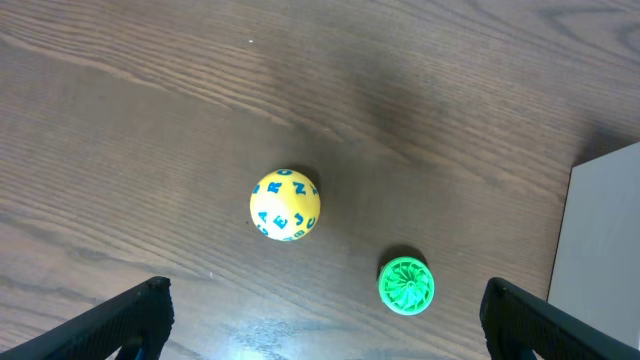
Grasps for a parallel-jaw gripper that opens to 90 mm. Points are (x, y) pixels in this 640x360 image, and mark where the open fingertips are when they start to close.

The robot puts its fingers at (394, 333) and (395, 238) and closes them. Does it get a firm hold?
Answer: Yes

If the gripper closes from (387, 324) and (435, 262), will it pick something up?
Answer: Yes

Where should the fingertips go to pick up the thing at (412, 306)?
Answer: [[397, 323], [406, 248]]

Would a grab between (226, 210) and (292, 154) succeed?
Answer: No

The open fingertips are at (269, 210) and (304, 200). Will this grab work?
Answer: No

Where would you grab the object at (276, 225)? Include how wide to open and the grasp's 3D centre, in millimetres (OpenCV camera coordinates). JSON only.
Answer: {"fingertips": [[245, 228], [325, 187]], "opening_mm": 85, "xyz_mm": [-34, 26, 309]}

